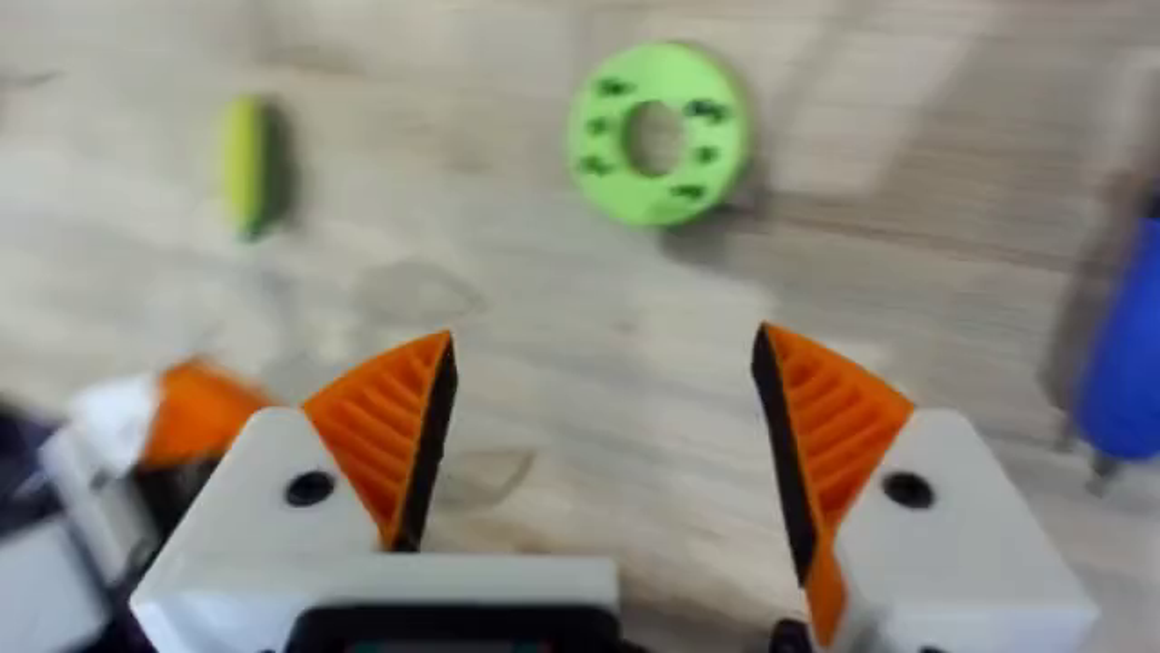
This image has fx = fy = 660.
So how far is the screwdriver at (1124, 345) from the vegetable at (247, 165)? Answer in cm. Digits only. 47.2
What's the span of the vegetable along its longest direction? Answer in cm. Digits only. 9.0
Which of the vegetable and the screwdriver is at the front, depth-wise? screwdriver
